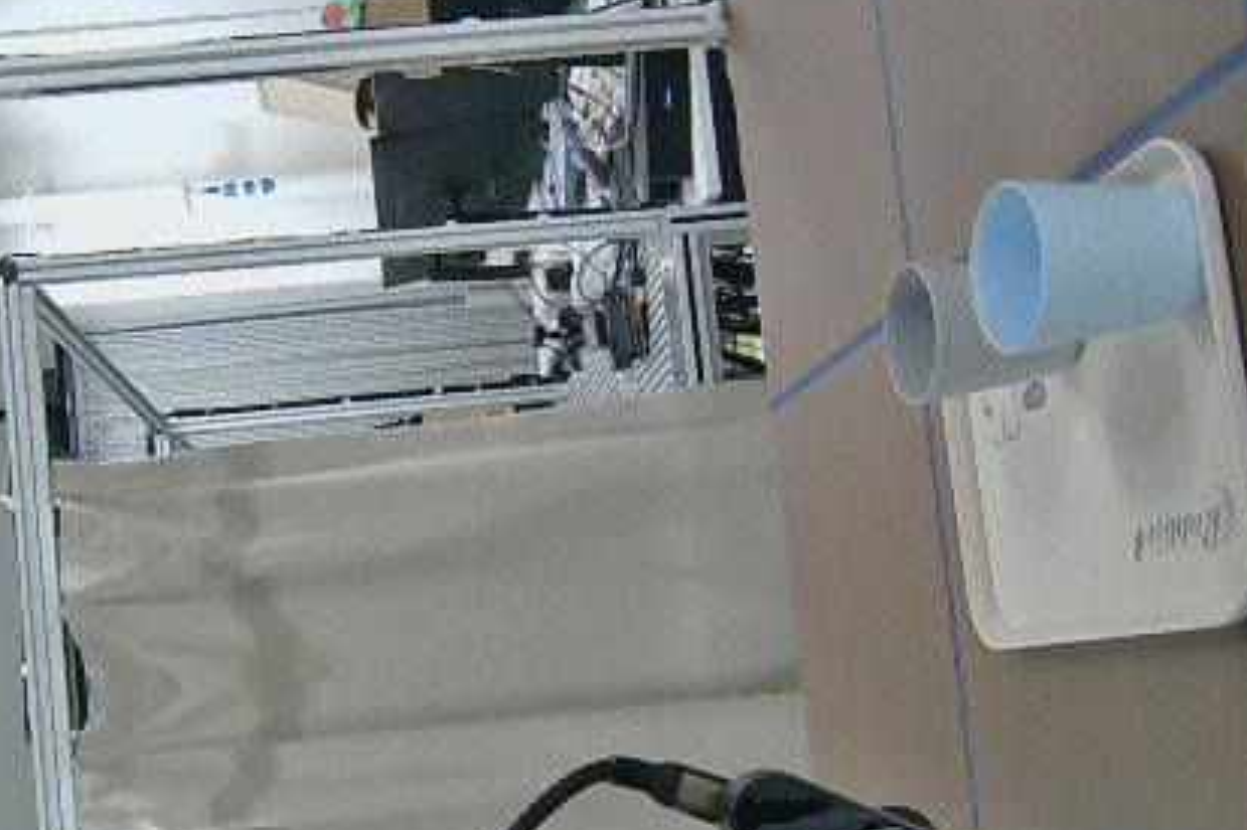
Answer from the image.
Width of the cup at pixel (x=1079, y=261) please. 6.5cm
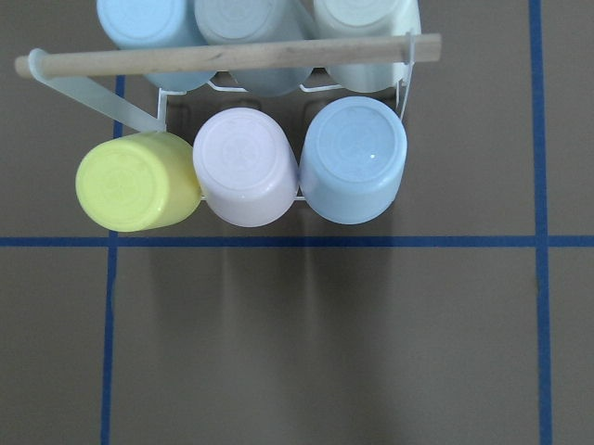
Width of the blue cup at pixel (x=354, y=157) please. 5.7cm
